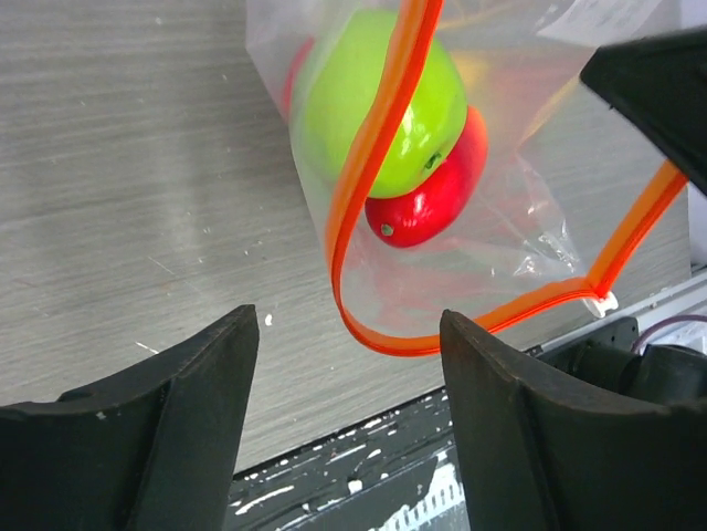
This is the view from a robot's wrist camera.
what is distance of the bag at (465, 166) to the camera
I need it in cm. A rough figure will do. 24 cm.
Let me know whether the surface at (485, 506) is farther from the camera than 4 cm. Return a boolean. True
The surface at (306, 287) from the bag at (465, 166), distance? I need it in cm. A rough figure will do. 17 cm.
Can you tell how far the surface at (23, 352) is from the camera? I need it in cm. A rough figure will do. 28 cm.
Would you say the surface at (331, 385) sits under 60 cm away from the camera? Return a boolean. True
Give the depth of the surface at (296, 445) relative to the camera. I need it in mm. 367 mm.
